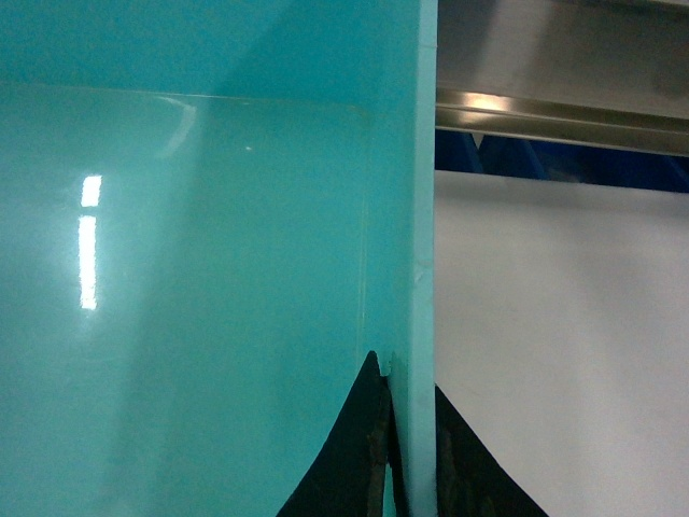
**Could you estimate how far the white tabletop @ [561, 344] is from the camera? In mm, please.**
about 319 millimetres

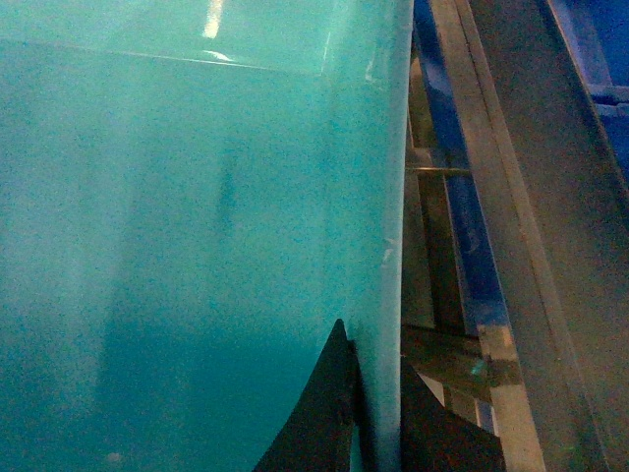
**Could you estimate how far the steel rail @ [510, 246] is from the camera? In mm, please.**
about 222 millimetres

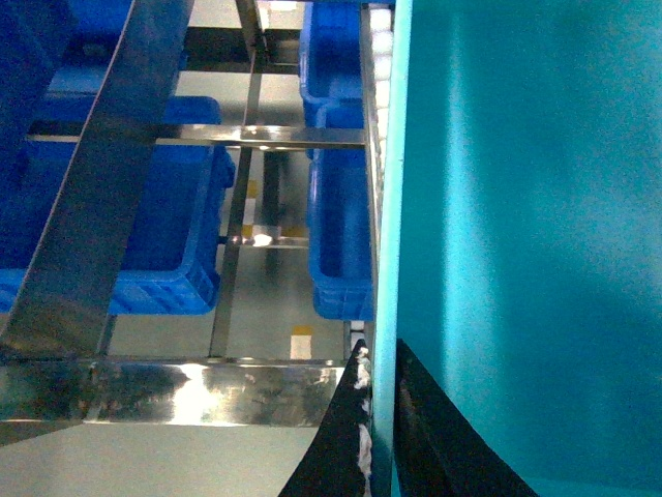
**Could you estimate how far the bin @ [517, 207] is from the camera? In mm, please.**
about 185 millimetres

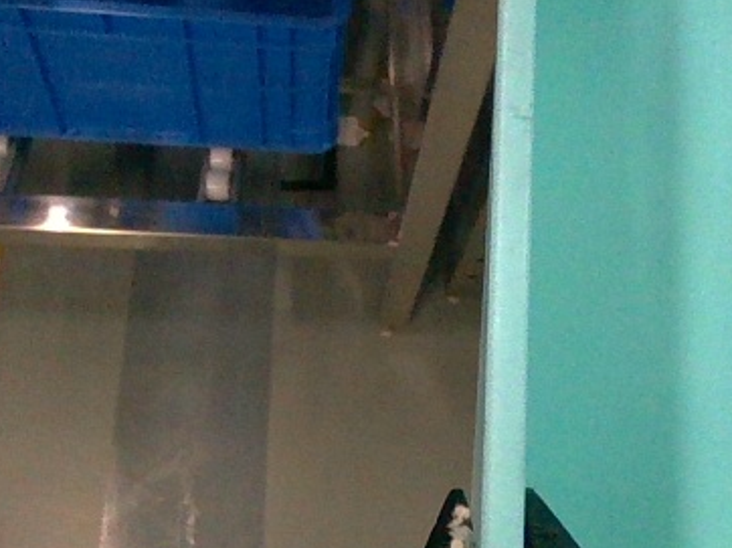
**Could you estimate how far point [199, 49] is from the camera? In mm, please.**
about 749 millimetres

